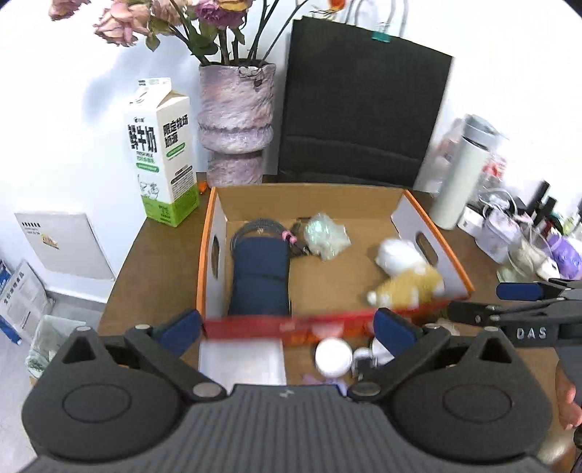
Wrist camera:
red strip visible	true
milk carton visible	true
can see the black paper bag	true
